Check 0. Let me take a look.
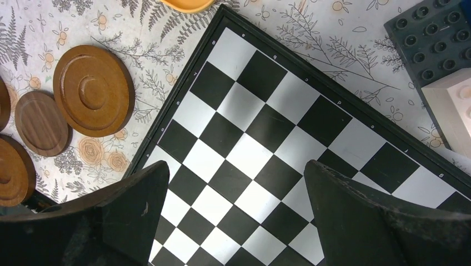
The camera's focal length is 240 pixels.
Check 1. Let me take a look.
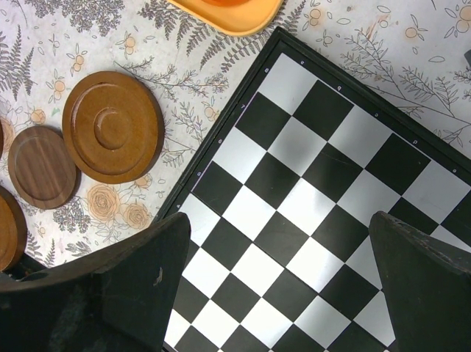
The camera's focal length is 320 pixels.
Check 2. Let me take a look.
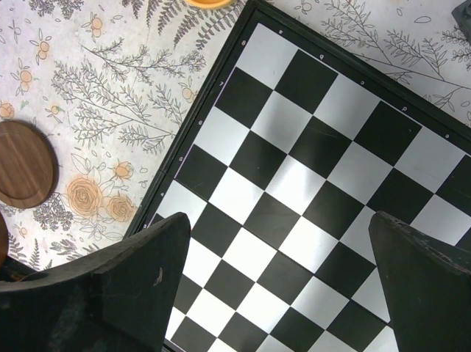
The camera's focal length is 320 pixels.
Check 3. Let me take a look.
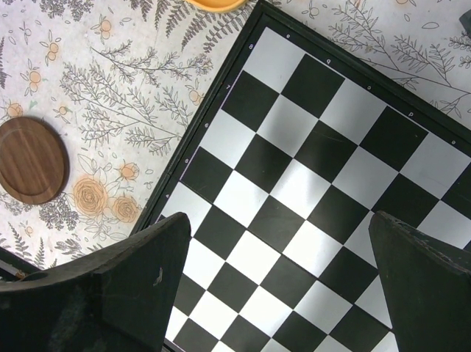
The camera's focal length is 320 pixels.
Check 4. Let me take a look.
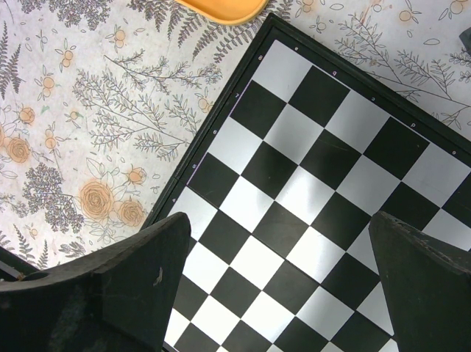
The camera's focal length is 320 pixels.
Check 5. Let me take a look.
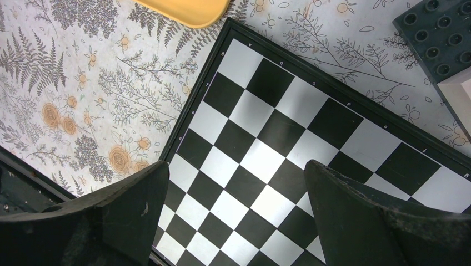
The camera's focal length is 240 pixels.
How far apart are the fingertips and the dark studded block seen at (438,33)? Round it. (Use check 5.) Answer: 0.19 m
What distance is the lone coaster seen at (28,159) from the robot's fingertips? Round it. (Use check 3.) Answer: 0.31 m
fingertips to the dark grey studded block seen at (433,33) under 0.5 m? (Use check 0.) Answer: yep
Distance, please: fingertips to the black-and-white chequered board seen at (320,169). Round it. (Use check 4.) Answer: 0.11 m
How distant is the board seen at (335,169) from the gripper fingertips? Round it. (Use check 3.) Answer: 0.11 m
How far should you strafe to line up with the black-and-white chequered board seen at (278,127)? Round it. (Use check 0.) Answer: right 0.04 m
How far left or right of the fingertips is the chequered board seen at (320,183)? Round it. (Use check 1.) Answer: right 0.03 m
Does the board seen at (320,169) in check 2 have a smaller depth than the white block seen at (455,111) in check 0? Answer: nope
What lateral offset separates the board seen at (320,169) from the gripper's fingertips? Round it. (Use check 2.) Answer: right 0.03 m
